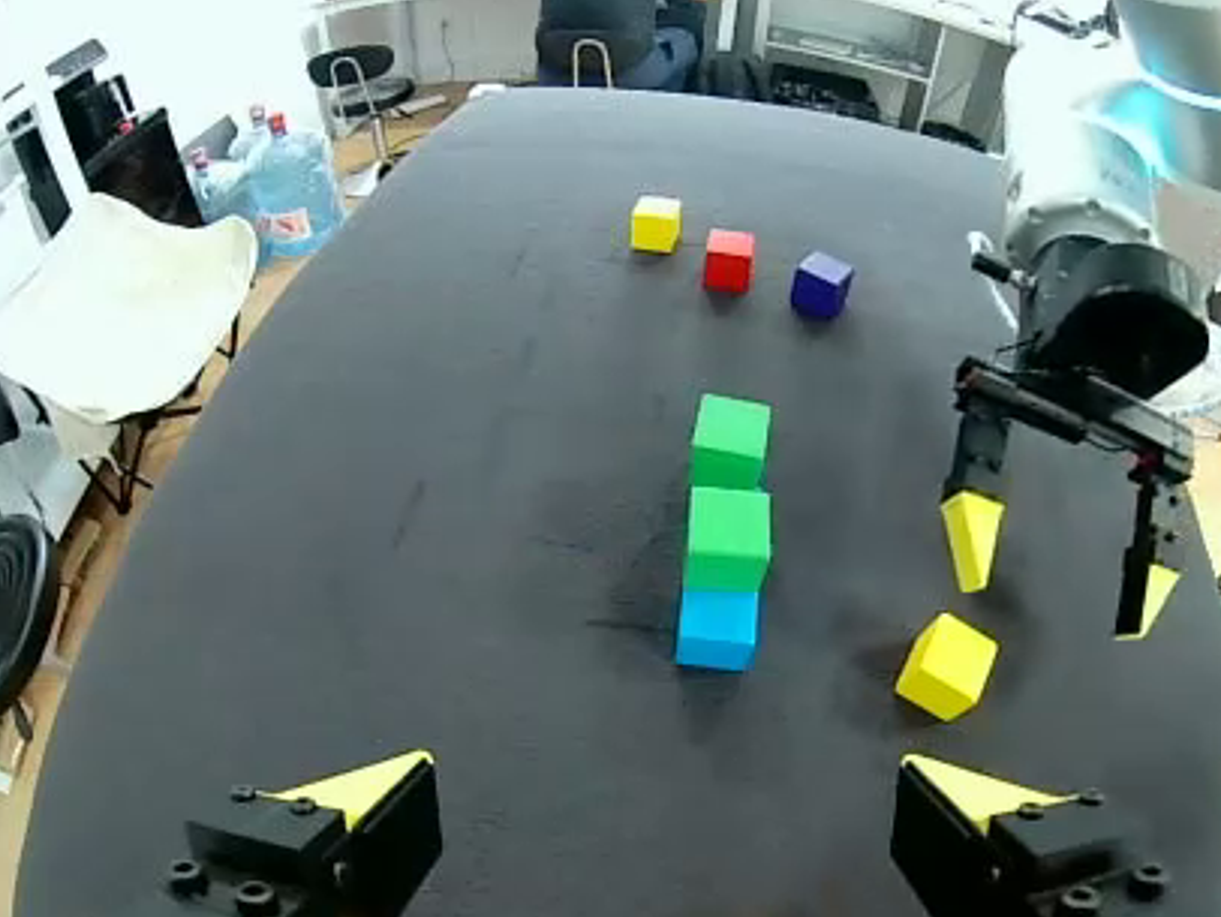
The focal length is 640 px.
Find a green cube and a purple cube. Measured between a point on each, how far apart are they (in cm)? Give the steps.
Green cube: pixel (732, 548), depth ≈ 23.2 cm
Purple cube: pixel (819, 296), depth ≈ 38.6 cm
Gap across the image ≈ 17.9 cm
Depth gap = 38.6 − 23.2 = 15.4 cm
Distance = √(gap across the image² + depth gap²) = √(17.9² + 15.4²) = 23.6 cm
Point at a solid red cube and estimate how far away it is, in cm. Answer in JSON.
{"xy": [732, 248], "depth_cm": 38.6}
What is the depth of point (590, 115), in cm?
58.3
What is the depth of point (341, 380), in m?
0.348
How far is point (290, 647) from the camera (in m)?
0.259
